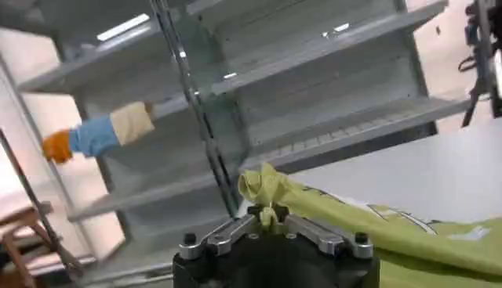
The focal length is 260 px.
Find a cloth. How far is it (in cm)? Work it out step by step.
Location: (131, 121)
Opposite edges: (125, 106), (138, 137)
Size in pixels = sqrt((138 - 125)**2 + (137 - 106)**2) = 34 px
True size ~ 14.9 cm
Depth = focal length * true size / size in pixels = 260 * 14.9 / 34 = 113.9 cm
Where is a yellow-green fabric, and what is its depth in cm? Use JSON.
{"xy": [467, 265], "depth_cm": 22.6}
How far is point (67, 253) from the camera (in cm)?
146.4
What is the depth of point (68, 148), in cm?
121.9
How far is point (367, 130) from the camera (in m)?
1.01
